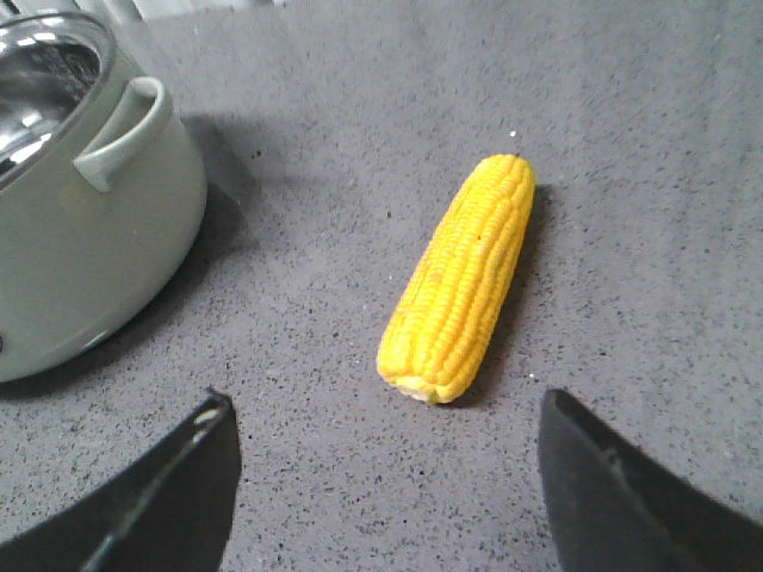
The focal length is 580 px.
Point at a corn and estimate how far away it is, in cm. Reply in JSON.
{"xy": [435, 339], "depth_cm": 27.7}
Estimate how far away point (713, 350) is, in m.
0.29
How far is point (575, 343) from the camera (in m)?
0.31
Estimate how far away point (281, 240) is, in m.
0.41
